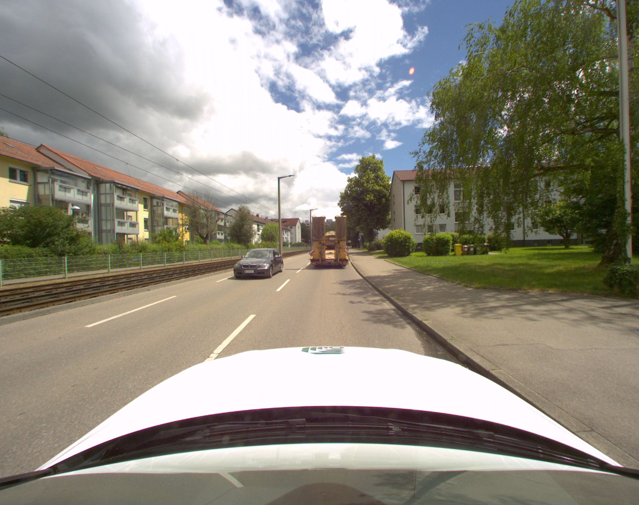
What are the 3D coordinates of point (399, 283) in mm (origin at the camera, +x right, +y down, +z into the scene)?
(2873, 1085, 9338)

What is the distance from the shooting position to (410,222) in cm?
3402

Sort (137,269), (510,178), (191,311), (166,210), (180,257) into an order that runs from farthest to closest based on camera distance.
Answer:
(166,210), (180,257), (137,269), (510,178), (191,311)

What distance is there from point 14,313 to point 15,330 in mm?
1232

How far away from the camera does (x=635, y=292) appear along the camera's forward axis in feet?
19.9

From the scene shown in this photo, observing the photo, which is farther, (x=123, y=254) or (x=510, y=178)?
(x=123, y=254)

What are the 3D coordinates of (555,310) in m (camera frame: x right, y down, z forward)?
(4.75, 1.15, 5.25)

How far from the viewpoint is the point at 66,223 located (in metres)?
16.0

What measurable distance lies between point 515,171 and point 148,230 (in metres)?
38.3

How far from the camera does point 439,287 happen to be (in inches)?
308

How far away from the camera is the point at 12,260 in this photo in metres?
13.2

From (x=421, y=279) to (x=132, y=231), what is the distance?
31.0 m

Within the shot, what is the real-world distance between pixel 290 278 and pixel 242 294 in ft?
12.8

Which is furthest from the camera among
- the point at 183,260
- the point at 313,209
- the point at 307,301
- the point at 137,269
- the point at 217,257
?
the point at 313,209

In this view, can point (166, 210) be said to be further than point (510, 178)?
Yes

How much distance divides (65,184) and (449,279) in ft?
102

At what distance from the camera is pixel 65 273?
15.4 metres

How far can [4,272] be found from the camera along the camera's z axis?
509 inches

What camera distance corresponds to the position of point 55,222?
1487 cm

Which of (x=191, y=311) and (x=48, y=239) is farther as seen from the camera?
(x=48, y=239)

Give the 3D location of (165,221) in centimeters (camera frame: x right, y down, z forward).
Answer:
(-2220, -439, 3753)

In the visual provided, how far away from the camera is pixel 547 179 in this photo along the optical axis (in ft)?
37.8

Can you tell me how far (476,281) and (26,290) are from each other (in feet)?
51.8
